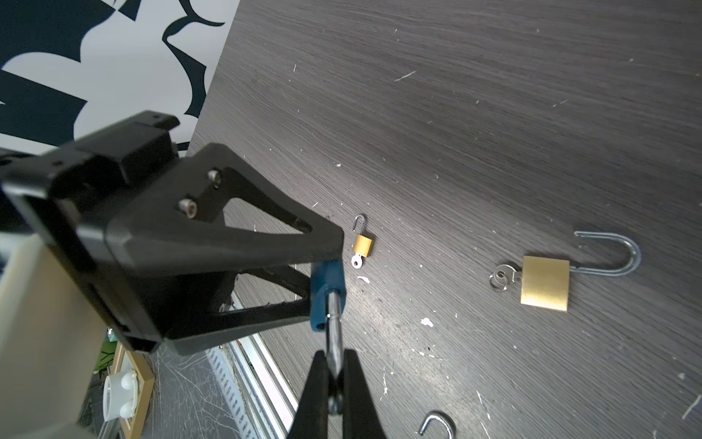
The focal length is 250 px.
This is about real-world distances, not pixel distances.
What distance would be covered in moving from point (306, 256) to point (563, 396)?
219mm

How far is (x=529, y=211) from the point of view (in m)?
0.20

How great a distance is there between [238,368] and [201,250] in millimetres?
373

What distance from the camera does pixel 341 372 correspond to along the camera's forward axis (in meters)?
0.08

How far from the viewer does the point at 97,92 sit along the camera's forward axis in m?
0.47

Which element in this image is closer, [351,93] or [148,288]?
[148,288]

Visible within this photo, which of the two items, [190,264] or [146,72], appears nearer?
[190,264]

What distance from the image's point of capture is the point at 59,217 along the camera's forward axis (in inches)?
3.17

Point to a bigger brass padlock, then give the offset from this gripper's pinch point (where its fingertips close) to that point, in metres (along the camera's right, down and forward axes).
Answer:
[545,282], offset (0.156, -0.009, 0.086)

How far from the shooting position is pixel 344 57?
322mm

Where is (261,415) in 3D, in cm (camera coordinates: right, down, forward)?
(-10.3, 25.3, 34.5)

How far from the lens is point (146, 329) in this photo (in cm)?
10.9

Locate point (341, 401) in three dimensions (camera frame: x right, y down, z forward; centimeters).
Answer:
(0.2, 5.1, 7.5)

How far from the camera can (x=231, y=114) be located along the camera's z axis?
468 mm

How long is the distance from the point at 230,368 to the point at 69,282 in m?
0.37

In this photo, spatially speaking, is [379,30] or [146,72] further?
[146,72]

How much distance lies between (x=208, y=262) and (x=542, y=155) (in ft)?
0.81

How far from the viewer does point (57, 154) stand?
0.262ft

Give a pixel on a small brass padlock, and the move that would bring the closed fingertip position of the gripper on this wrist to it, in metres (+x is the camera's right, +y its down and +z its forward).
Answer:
(363, 245), offset (0.031, -0.026, 0.176)
